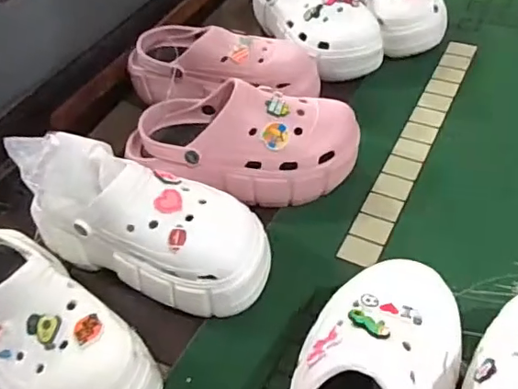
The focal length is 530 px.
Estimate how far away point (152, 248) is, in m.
0.46
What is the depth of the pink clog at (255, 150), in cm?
58.4
